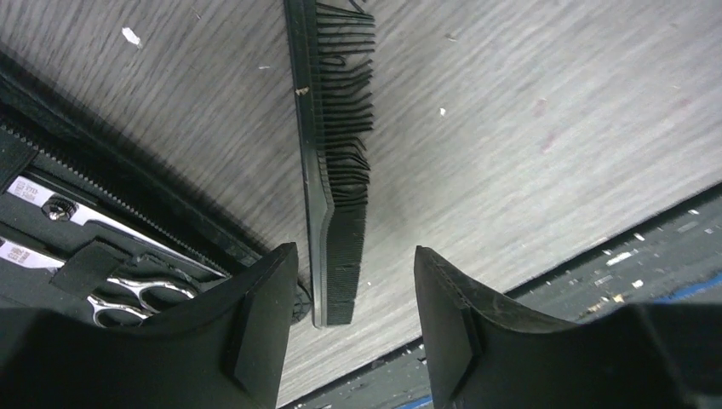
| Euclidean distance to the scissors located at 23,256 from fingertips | 128 millimeters |
